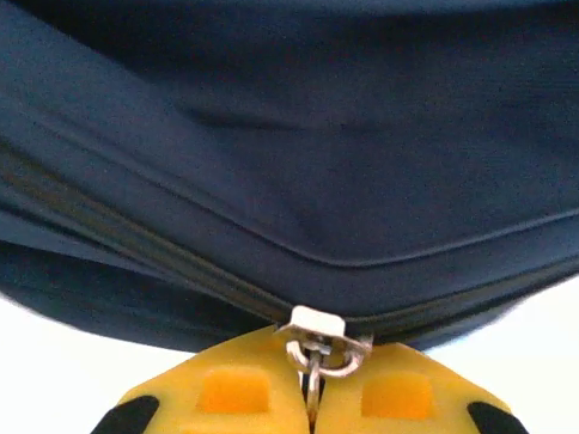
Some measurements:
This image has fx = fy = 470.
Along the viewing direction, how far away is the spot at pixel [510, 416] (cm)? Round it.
6
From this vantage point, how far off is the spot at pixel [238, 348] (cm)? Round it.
8
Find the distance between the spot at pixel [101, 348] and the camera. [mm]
180
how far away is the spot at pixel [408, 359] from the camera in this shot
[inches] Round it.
3
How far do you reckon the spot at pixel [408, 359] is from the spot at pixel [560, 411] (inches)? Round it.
10
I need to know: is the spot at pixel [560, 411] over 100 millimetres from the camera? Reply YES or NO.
YES
